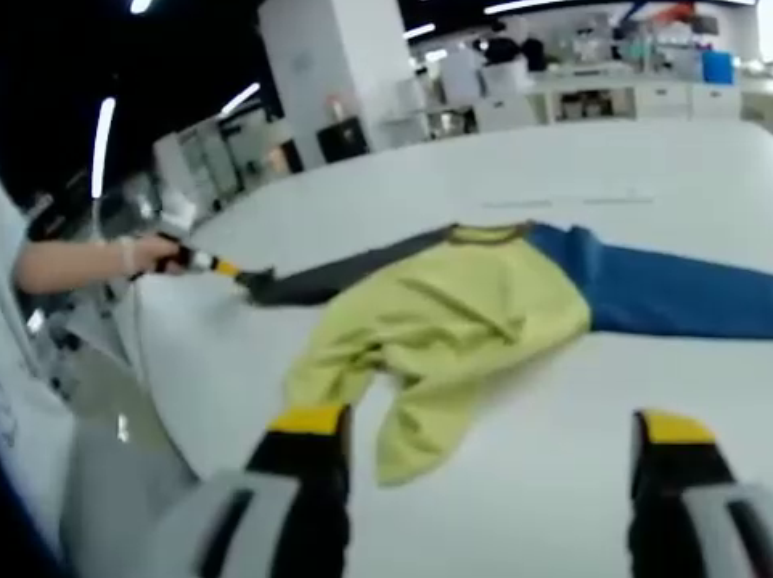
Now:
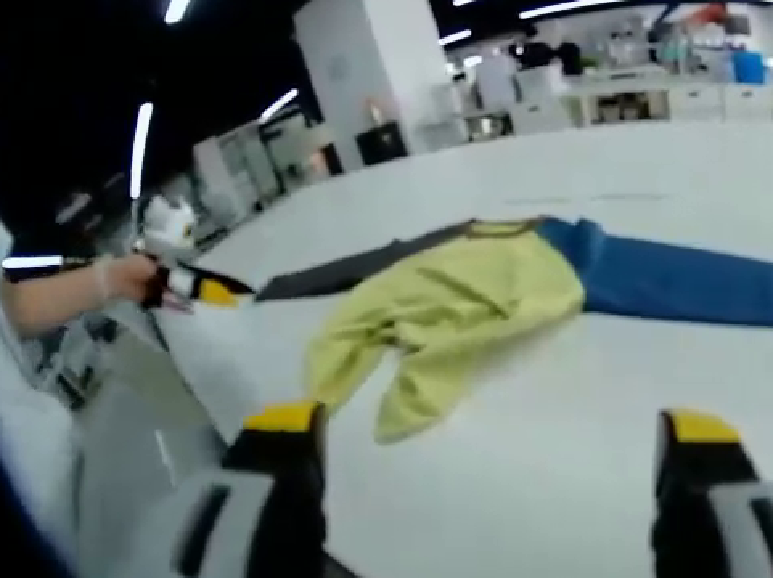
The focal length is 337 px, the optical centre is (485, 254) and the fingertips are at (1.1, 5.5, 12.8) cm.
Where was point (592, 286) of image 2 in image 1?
[597, 303]
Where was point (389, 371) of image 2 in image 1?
[383, 403]
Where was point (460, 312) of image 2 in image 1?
[455, 333]
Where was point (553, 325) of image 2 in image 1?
[562, 347]
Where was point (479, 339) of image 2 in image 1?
[484, 368]
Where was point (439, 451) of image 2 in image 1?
[444, 490]
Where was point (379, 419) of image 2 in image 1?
[377, 459]
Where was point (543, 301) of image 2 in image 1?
[548, 321]
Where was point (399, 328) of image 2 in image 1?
[387, 351]
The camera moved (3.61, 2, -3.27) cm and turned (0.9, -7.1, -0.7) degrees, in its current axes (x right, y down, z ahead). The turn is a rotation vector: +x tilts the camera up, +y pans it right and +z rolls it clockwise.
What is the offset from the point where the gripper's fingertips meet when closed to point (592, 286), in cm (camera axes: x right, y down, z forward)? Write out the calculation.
Same point in image 1: (597, 303)
Lens distortion: small
Corrected for the turn = (597, 303) rotated by (-0.9, 7.1, 0.7) degrees = (645, 313)
Parallax in x = 645 - 592 = 53 px
Pixels from centre = 645 - 485 = 160 px
Depth = (focal length * move right - pixels from centre * move ahead) / parallax = (337 * 3.61 - 160 * (-3.27)) / 53 = (1216.57 - (-523.2)) / 53 = 1739.77 / 53 = 32.8 cm
Right of the camera ~ 10.8 cm
Down from the camera ~ 3.3 cm
From the fingertips = (right, down, depth) - fingertips = (10.8, 3.3, 32.8) - (1.1, 5.5, 12.8) = (9.7, -2.2, 20.0) cm
Between the fingers? no
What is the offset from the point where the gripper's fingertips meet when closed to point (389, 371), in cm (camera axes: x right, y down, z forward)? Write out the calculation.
Same point in image 1: (383, 403)
Lens distortion: too large to triangulate
Estimated depth ~ 31.7 cm
Right of the camera ~ -9.7 cm
Down from the camera ~ 11.9 cm
From the fingertips = (right, down, depth) - fingertips = (-9.7, 11.9, 31.7) - (1.1, 5.5, 12.8) = (-10.8, 6.4, 18.9) cm
Between the fingers? no
